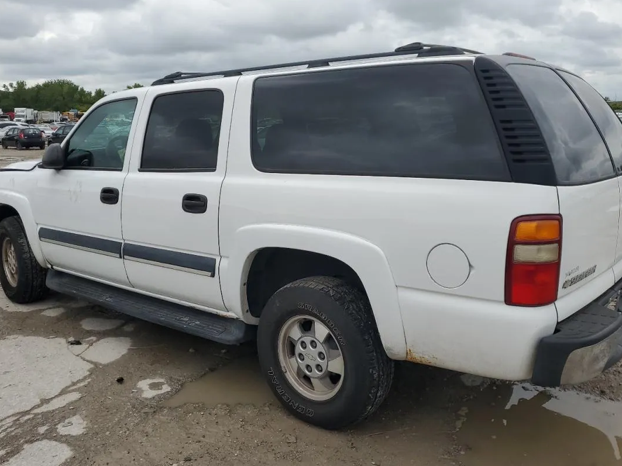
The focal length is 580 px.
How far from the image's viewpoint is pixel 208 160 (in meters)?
3.41

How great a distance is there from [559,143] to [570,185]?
0.65 feet

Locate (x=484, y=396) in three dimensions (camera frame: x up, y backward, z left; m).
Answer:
(-0.96, -3.42, -1.02)

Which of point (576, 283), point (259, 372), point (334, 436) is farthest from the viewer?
point (259, 372)

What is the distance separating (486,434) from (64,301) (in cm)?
391

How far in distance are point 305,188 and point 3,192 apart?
129 inches

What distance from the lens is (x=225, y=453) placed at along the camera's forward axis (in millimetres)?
2875

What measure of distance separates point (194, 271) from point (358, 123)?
1352 mm

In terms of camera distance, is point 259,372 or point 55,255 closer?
point 259,372

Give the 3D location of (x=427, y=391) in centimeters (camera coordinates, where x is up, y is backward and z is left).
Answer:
(-95, -348, -70)

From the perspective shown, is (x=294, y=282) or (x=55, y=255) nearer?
(x=294, y=282)

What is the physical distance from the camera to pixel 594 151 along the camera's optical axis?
9.16 ft

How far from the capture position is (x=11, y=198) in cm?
481

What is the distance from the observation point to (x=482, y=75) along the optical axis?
2506 mm

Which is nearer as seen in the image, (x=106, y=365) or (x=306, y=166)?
(x=306, y=166)

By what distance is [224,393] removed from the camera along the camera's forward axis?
3494mm

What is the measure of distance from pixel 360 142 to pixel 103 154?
7.17ft

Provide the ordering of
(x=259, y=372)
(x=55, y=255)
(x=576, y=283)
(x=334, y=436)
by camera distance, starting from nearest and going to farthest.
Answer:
(x=576, y=283) → (x=334, y=436) → (x=259, y=372) → (x=55, y=255)

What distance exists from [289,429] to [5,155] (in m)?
29.4

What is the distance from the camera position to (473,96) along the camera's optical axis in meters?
2.50

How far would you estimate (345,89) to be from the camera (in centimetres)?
290

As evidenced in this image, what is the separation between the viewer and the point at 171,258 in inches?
140

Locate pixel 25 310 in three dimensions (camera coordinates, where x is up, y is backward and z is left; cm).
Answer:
(-68, -505, 250)
